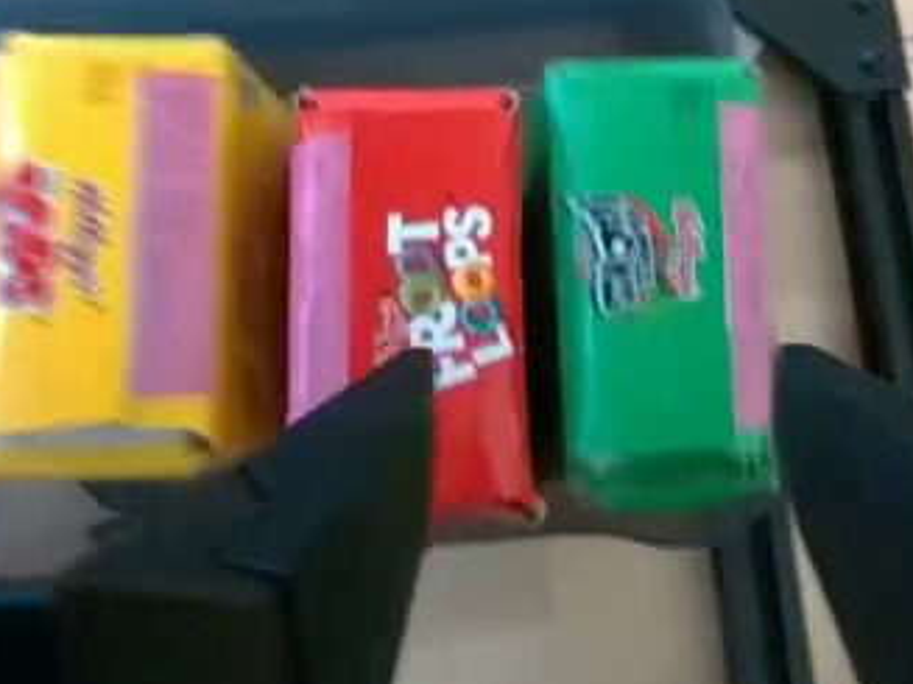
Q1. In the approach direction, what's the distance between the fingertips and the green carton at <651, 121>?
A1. I'd say 57 mm.

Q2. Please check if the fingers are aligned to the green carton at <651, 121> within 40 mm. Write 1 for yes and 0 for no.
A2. 1

